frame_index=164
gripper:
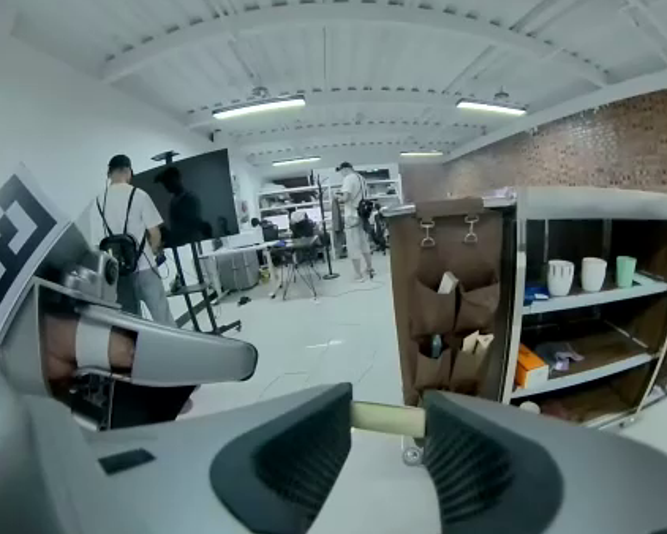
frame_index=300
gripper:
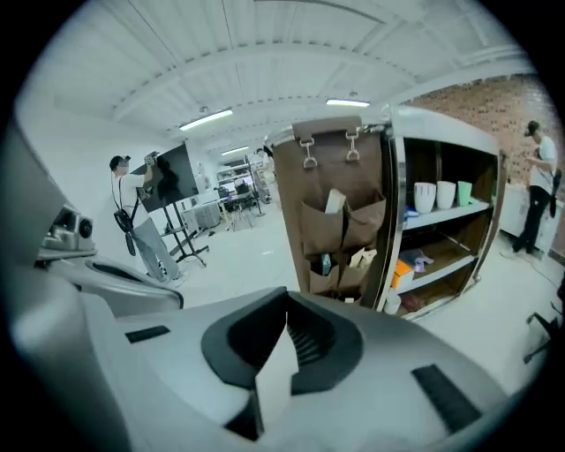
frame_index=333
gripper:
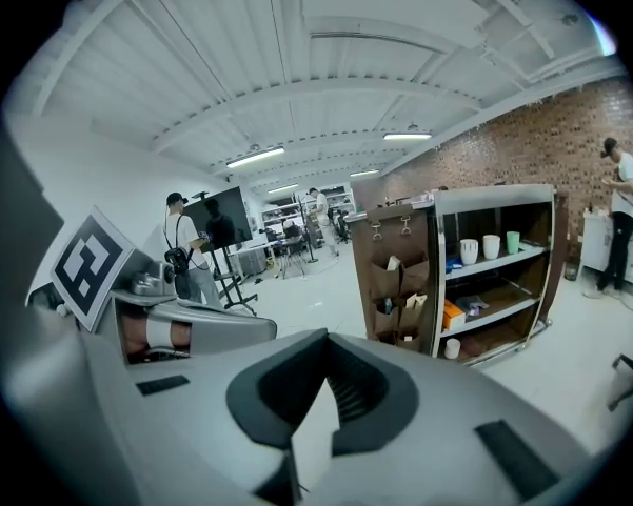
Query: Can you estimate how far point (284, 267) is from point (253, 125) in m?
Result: about 3.11 m
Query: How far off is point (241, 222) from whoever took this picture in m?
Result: about 1.92 m
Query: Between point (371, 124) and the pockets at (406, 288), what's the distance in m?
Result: about 3.75 m
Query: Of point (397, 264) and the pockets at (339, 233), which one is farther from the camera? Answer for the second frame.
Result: point (397, 264)
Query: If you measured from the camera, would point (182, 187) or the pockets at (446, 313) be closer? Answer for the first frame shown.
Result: the pockets at (446, 313)
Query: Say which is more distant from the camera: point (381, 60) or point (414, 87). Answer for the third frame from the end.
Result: point (414, 87)
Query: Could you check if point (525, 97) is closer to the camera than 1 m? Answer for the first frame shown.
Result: no
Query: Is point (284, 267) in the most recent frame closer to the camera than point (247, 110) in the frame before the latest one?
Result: no
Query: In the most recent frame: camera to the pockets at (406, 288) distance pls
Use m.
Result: about 0.53 m
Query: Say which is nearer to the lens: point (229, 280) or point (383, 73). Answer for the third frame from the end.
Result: point (383, 73)
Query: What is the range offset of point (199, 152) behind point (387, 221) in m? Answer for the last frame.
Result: about 2.01 m
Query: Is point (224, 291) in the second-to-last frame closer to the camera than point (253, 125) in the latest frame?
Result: yes
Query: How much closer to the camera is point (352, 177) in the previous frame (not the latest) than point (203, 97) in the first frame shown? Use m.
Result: 2.64 m
